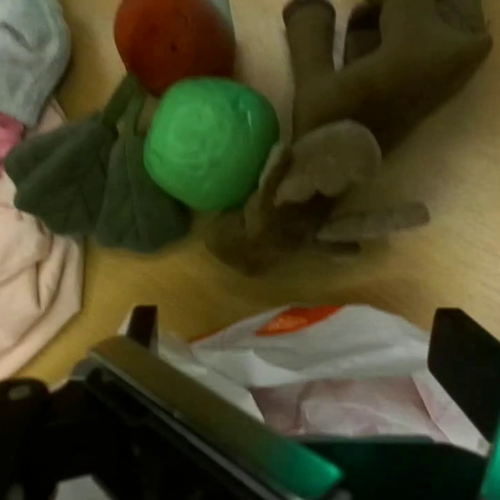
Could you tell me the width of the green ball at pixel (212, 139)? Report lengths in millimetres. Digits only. 69
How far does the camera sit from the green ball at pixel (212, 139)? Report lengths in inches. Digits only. 10.8
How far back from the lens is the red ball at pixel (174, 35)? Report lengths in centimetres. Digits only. 30.9
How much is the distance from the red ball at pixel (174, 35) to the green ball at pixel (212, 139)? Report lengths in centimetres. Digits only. 8.1
